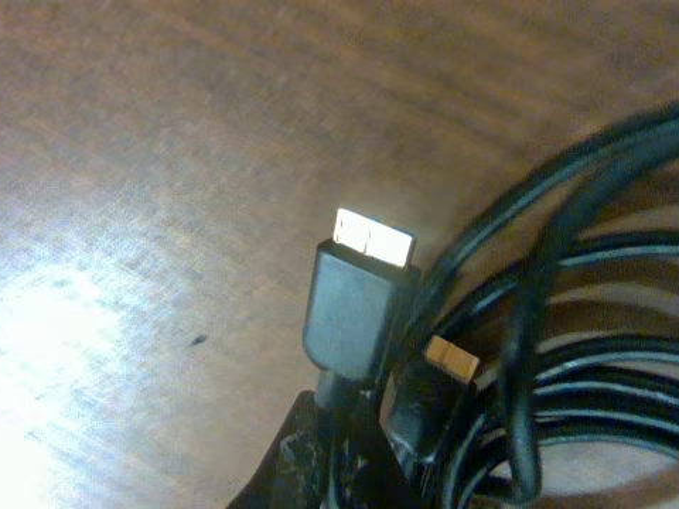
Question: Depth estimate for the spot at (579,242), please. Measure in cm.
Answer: Somewhere near 10.7 centimeters.

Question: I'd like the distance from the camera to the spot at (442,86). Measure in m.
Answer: 0.111 meters from the camera.

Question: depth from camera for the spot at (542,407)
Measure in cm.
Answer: 11.2 centimeters, roughly.

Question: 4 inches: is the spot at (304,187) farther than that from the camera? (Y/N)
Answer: Y

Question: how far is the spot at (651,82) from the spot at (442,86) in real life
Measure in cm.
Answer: Roughly 4.5 centimeters.

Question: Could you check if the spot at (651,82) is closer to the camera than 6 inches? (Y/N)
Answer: Y

